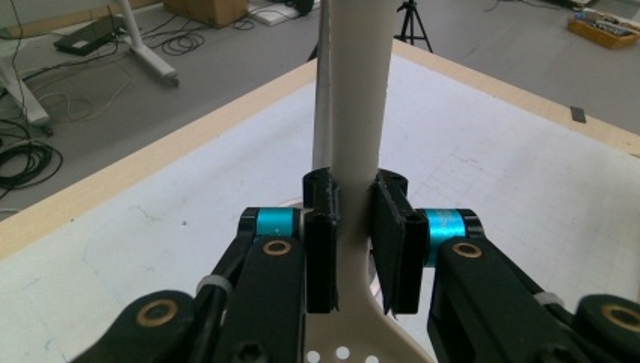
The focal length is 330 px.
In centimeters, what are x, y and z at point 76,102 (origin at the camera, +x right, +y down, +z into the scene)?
(-113.7, -36.9, 151.4)

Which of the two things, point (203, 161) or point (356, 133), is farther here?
point (203, 161)

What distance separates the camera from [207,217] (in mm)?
373

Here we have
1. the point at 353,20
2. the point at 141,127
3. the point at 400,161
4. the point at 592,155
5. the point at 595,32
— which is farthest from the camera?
the point at 595,32

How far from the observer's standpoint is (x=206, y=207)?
38.1cm

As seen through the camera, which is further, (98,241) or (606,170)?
(606,170)

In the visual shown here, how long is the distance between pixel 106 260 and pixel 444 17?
8.966 feet

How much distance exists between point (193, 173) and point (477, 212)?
0.356 meters

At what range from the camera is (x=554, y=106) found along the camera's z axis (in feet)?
1.938

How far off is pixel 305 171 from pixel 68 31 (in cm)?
225.4

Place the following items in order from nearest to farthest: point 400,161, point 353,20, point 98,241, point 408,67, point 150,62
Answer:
point 353,20 → point 98,241 → point 400,161 → point 408,67 → point 150,62

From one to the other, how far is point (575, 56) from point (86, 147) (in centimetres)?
283.8

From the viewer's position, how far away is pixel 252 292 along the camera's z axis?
57 millimetres

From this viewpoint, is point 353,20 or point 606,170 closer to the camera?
point 353,20

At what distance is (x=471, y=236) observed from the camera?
0.077 m

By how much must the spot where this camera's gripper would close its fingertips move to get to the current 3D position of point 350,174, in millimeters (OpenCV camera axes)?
(-1, -9, -20)

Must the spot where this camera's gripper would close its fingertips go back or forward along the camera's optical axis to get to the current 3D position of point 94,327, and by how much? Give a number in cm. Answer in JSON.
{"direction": "forward", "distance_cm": 17.4}

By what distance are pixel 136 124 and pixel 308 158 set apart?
129.0 cm

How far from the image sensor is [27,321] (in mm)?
288

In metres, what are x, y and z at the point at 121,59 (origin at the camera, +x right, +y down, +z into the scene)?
(-1.083, -0.663, 1.773)

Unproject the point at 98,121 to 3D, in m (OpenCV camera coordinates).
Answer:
(-0.978, -0.263, 1.437)

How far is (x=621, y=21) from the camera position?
2.337 m

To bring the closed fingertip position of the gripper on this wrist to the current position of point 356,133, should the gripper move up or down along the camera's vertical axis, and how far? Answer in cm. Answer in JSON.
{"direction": "up", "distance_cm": 2.0}

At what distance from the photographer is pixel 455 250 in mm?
70

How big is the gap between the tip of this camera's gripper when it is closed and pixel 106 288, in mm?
307

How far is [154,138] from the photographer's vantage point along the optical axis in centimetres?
138.9

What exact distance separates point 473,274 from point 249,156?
402mm
